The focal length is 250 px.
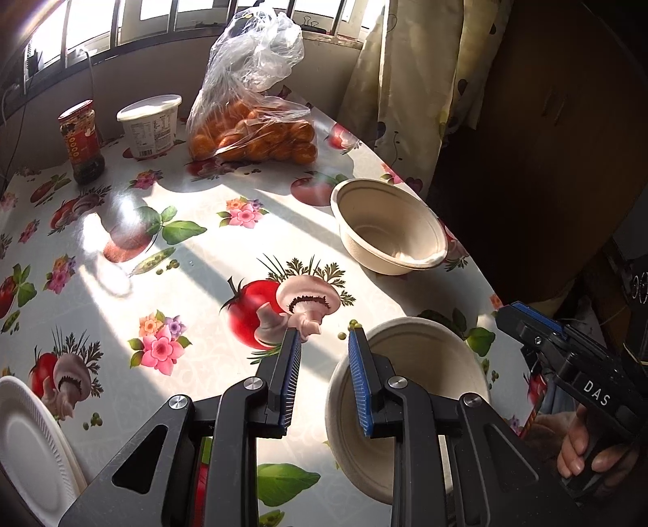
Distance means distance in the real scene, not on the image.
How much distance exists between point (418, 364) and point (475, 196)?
87.5 centimetres

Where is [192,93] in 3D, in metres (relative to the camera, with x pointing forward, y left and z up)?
(0.410, 0.302, 0.416)

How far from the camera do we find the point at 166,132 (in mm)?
302

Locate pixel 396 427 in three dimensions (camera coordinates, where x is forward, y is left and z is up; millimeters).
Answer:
(64, -23, -48)

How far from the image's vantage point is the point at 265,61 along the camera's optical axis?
0.193 metres

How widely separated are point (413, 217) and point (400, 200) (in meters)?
0.026

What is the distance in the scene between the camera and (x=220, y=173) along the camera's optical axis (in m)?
0.311

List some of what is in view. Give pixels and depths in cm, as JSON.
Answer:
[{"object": "table", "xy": [121, 308], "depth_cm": 17.2}]

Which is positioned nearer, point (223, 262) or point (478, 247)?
point (223, 262)

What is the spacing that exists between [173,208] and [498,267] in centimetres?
102.0

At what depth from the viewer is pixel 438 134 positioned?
0.437m

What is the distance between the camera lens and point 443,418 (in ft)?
0.206

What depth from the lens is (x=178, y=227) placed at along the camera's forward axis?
0.791 feet

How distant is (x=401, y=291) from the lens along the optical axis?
25.3 centimetres

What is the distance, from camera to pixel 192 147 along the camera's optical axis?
0.971ft

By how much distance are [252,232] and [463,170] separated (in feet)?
2.920

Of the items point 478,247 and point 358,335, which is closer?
point 358,335

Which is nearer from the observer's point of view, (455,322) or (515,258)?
(455,322)
